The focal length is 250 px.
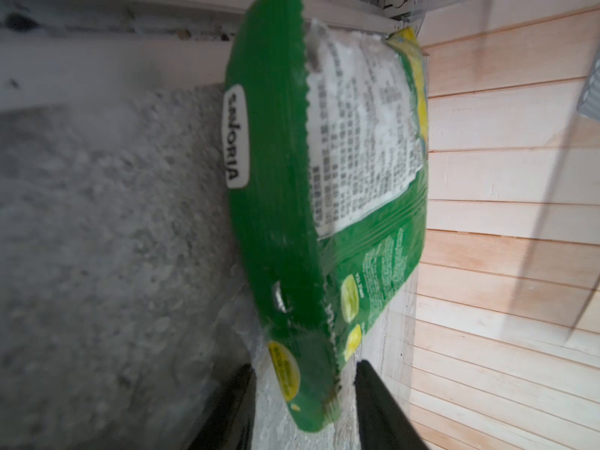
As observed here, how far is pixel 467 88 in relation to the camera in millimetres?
315

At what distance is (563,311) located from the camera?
1.214 feet

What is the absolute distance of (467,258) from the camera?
1.339 ft

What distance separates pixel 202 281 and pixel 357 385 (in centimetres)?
6.6

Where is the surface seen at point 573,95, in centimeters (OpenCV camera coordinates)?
(29.8, -13.2, 27.3)

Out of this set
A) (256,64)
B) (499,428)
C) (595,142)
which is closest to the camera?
(256,64)

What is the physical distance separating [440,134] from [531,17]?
130 millimetres

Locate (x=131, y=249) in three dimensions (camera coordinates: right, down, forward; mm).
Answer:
(-39, 5, 59)

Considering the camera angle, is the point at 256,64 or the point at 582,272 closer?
the point at 256,64

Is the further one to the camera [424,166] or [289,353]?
[424,166]

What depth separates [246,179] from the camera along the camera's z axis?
0.065 meters

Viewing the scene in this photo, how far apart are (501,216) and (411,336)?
0.869 feet

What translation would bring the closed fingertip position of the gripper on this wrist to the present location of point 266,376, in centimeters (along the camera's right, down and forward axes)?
(-1.5, 0.7, 1.5)

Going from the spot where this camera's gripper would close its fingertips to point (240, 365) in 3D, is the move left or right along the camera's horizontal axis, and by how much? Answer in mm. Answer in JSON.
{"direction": "left", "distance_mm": 23}

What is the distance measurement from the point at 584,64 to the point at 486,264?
0.836 feet

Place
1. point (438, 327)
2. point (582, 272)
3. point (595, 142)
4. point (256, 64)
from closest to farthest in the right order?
1. point (256, 64)
2. point (595, 142)
3. point (582, 272)
4. point (438, 327)

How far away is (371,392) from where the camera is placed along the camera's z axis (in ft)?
0.242

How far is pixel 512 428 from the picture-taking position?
0.515 metres

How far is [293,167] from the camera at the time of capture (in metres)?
0.063

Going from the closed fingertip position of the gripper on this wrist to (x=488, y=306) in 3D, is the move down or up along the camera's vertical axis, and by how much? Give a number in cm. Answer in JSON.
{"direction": "down", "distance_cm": 7.8}

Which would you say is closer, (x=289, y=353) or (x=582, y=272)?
(x=289, y=353)

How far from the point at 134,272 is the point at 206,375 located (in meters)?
0.041

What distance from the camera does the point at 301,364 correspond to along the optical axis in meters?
0.083

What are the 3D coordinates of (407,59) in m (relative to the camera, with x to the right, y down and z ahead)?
(0.046, -0.066, 0.108)

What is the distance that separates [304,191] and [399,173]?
0.050 metres

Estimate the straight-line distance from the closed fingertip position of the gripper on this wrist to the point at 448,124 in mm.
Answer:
367

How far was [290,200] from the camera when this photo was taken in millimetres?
63
